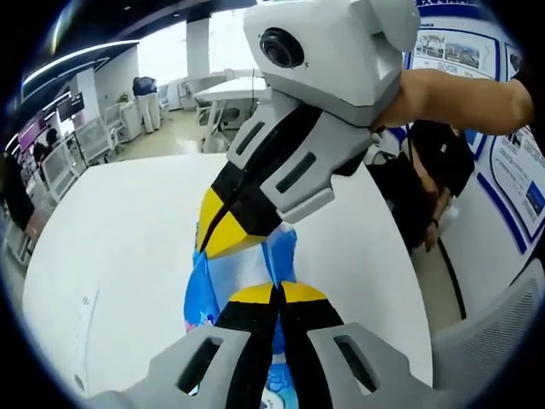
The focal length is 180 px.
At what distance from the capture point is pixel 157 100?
2.550 meters

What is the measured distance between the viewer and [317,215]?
329mm

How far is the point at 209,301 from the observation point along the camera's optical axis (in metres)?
0.106

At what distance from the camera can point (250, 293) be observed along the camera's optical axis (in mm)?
90

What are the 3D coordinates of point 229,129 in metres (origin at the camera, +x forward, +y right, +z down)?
(2.130, -0.642, -0.949)

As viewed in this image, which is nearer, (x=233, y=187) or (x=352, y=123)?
(x=352, y=123)

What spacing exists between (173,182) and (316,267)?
0.373 m

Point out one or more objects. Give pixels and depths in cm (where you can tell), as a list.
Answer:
- white table [119, 230]
- mesh chair [498, 332]
- seated person [436, 170]
- soft blue printed packet [278, 256]: 12.7 cm

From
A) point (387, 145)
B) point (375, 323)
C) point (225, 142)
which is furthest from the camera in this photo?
point (225, 142)

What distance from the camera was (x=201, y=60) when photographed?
10.068 ft

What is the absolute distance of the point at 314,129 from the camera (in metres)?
0.088

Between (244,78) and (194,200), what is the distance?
3022 mm

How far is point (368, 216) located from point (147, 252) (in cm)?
42.2

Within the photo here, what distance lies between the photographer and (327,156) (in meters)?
0.084

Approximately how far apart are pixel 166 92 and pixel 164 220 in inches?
186.67

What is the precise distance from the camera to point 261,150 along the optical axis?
4.14 inches

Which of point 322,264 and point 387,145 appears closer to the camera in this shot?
point 322,264

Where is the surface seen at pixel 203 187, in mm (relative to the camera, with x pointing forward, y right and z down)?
(374, -169, -33)
